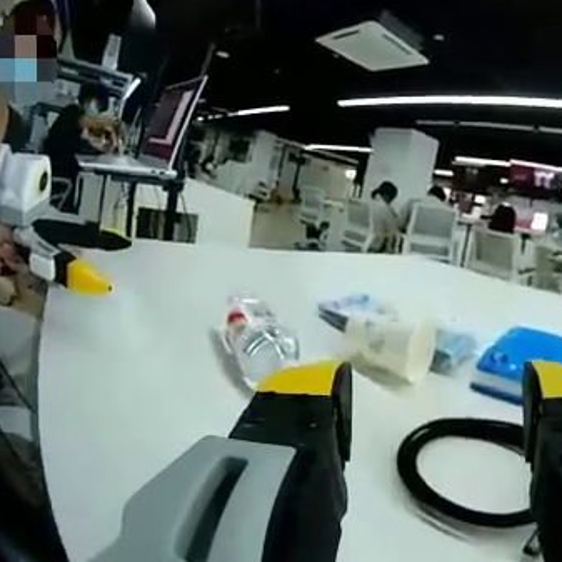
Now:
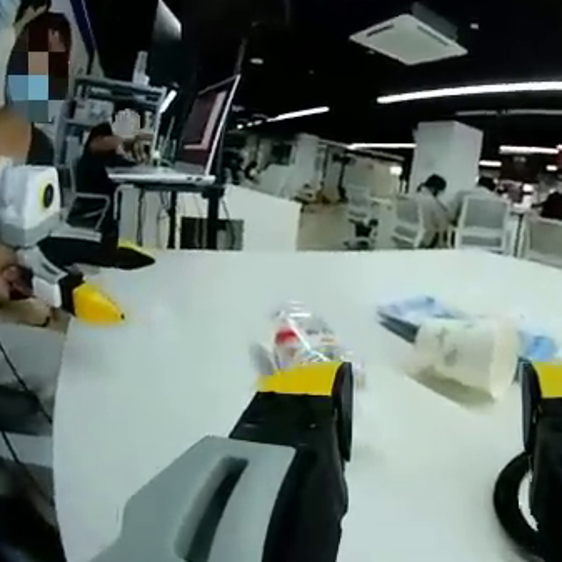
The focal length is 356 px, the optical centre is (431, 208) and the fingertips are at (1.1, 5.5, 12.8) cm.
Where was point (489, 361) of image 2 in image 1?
[407, 350]
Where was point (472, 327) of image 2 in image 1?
[397, 321]
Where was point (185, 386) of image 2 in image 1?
[153, 359]
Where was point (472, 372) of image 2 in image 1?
[394, 360]
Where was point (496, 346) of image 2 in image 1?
[414, 337]
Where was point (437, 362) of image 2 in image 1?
[364, 349]
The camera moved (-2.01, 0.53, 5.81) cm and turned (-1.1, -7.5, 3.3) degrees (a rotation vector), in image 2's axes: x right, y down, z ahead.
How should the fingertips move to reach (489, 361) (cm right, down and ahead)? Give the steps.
Same point in image 1: (407, 350)
Lens distortion: too large to triangulate
Depth by eye ≈ 27.0 cm
Right of the camera ≈ 4.8 cm
Down from the camera ≈ 12.5 cm
Offset = (right, down, depth) − fingertips = (4.8, 12.5, 27.0) − (1.1, 5.5, 12.8) = (3.7, 7.0, 14.2) cm
Is that point where the fingertips would close? no
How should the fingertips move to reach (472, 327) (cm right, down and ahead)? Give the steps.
Same point in image 1: (397, 321)
Lens distortion: too large to triangulate
Depth by eye ≈ 29.9 cm
Right of the camera ≈ 3.6 cm
Down from the camera ≈ 10.5 cm
Offset = (right, down, depth) − fingertips = (3.6, 10.5, 29.9) − (1.1, 5.5, 12.8) = (2.5, 5.0, 17.1) cm
Is that point where the fingertips would close? no
